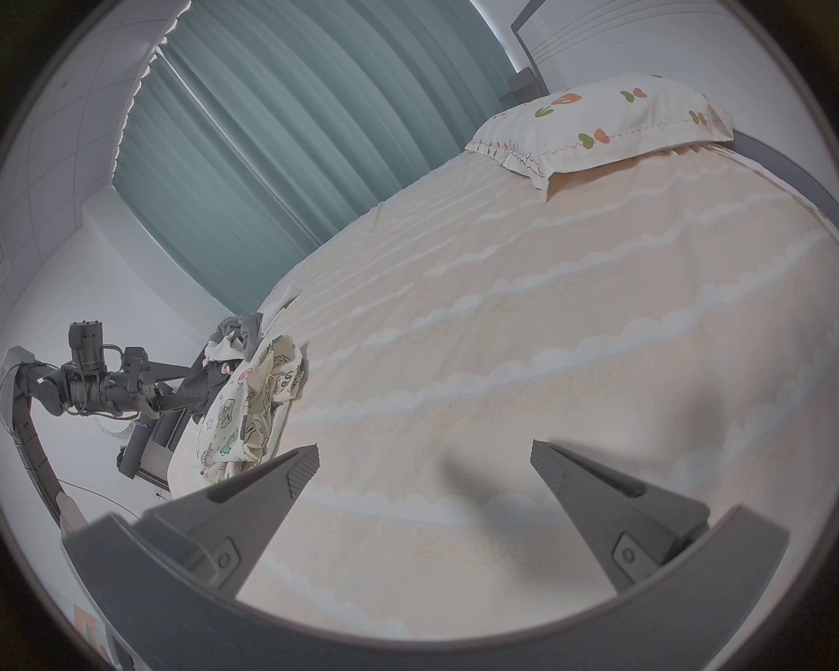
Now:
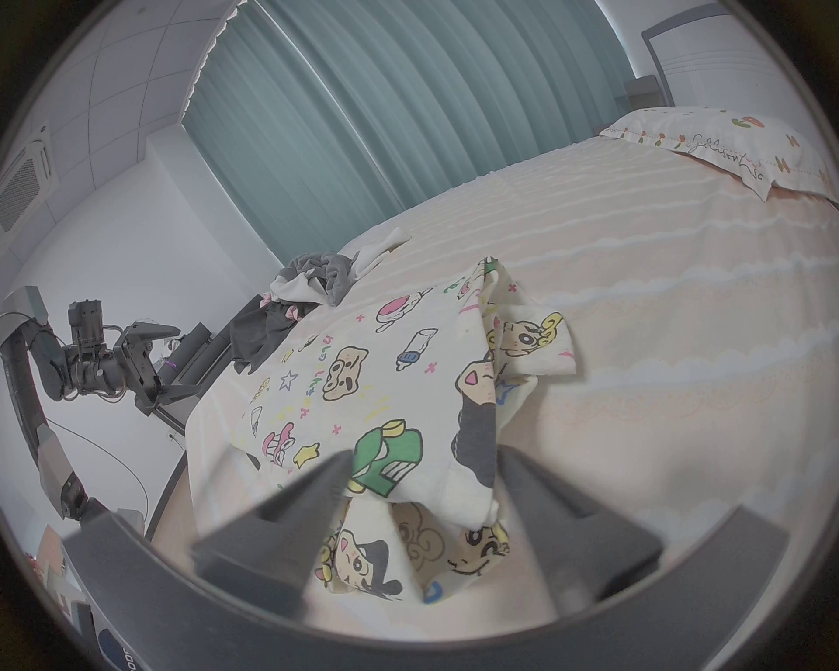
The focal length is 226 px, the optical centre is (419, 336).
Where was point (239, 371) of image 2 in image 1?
[197, 422]
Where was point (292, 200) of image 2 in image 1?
[222, 248]
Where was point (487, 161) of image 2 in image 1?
[386, 186]
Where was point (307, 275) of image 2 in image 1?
[229, 338]
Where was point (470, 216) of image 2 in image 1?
[331, 272]
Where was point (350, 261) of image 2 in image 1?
[259, 320]
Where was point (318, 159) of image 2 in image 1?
[238, 208]
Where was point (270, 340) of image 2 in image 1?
[212, 394]
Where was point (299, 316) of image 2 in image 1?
[231, 370]
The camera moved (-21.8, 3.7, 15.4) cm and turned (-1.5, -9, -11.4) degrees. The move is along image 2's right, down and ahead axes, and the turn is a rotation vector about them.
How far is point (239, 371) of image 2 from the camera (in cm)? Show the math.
Same point in image 1: (197, 422)
Lens distortion: too large to triangulate
Estimated depth: about 54.9 cm
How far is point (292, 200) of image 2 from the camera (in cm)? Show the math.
Same point in image 1: (222, 248)
Lens distortion: too large to triangulate
Estimated depth: about 164.6 cm
